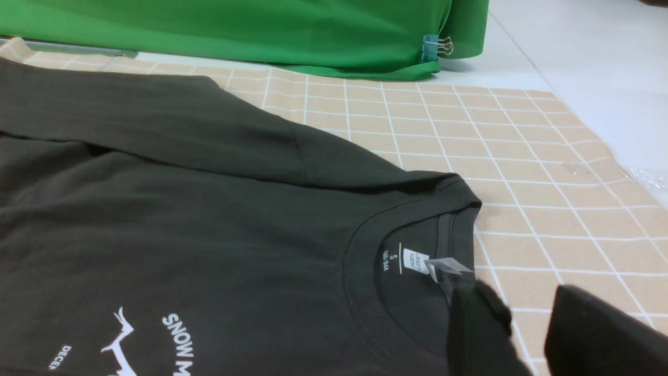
Prompt: Find the difference in distance from the camera, the spot at pixel x=203, y=118 versus the neck label @ x=415, y=259. Report lengths in centimetres. Digits only.
Response: 12.8

Prompt: How far away from the viewer does the collar @ x=459, y=209 sit (centimetres)? Digits only.
Response: 39.1

Prompt: What's the depth of the spot at pixel x=629, y=266 in this frame (centimetres)? Digits only.
Response: 36.3

